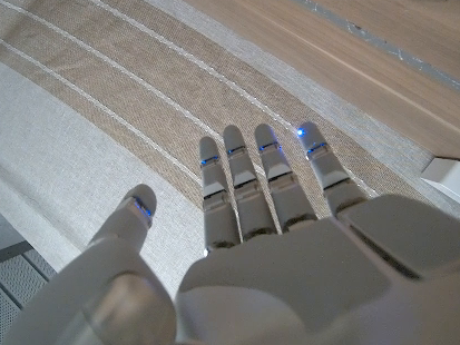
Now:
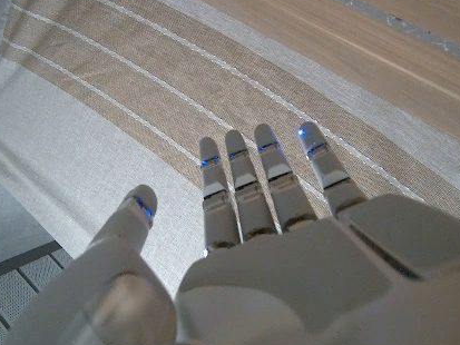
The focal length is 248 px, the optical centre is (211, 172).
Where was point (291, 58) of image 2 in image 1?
[266, 60]
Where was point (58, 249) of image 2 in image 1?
[30, 249]
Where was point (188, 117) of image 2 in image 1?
[165, 115]
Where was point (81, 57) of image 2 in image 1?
[55, 49]
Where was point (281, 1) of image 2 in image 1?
[253, 4]
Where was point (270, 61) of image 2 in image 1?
[246, 63]
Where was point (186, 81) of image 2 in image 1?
[163, 79]
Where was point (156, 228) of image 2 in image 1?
hidden
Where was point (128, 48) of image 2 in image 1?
[104, 42]
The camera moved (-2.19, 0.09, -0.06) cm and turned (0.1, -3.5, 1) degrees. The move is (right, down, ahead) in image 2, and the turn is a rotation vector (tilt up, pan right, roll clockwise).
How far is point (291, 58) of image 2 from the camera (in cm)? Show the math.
In image 1: (266, 60)
Lens distortion: small, but non-square pixels can throw off triangulation
Depth: about 52.7 cm
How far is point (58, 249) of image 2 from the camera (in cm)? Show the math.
In image 1: (30, 249)
Lens distortion: small, but non-square pixels can throw off triangulation
Depth: about 165.1 cm
